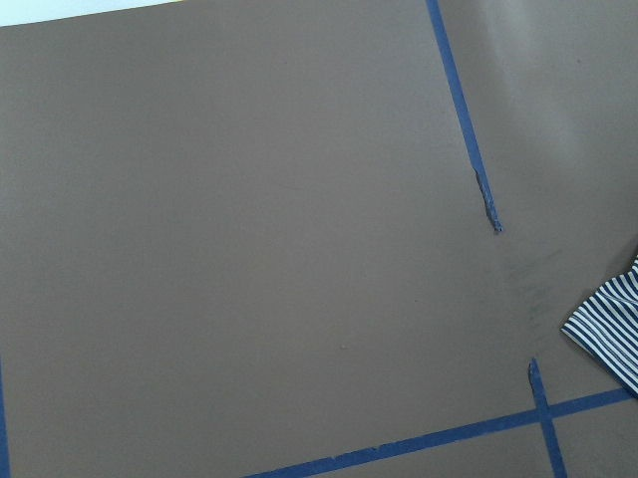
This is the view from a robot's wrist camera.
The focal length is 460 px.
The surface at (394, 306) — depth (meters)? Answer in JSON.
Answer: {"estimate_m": 0.372}
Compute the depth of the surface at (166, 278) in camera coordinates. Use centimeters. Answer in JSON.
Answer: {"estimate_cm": 36.6}
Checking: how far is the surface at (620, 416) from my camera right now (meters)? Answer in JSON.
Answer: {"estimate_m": 0.365}
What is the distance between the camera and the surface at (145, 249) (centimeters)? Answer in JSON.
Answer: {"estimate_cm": 37.0}
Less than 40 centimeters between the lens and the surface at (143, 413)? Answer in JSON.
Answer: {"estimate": true}
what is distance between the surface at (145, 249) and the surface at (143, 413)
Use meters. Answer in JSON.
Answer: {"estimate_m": 0.125}
